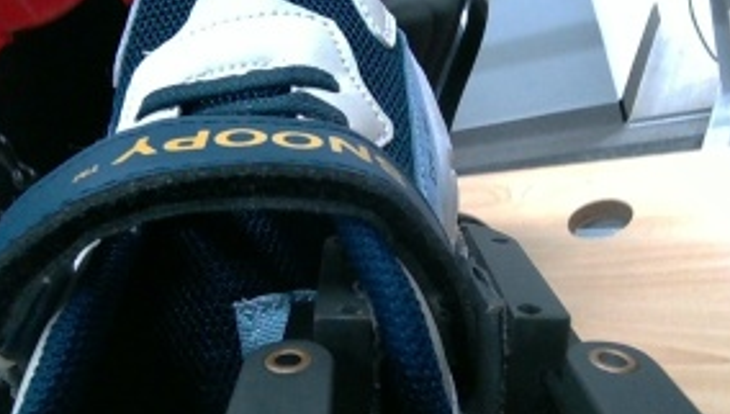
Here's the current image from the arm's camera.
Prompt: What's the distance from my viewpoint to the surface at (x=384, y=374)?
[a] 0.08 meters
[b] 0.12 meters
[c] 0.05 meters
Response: a

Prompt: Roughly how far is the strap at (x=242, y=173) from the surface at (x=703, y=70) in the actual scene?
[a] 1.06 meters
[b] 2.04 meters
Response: b

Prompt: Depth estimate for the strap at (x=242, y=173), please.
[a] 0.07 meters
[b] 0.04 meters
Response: a

